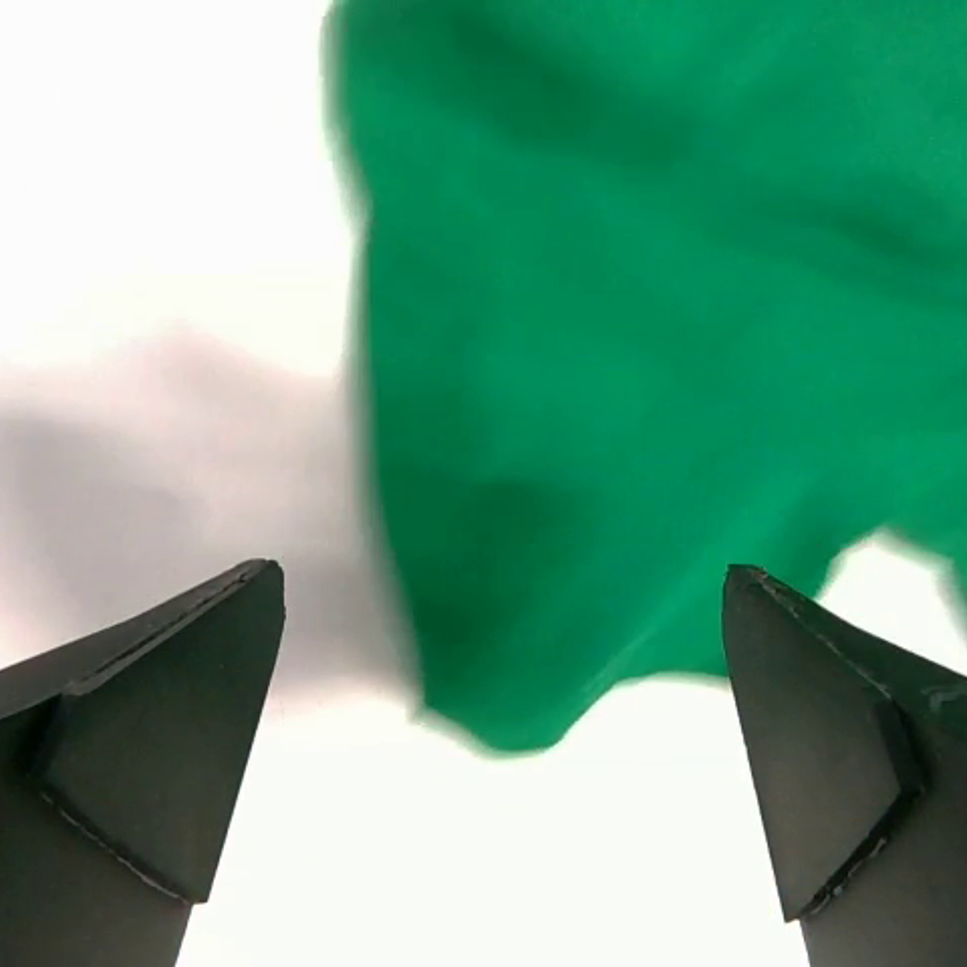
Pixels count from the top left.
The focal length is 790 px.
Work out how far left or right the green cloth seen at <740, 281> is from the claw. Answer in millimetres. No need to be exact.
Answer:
Right: 58 mm
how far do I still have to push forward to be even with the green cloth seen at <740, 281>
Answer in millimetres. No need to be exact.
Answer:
About 83 mm
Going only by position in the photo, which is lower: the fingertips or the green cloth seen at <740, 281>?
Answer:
The fingertips
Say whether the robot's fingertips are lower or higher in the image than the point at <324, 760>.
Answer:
Higher
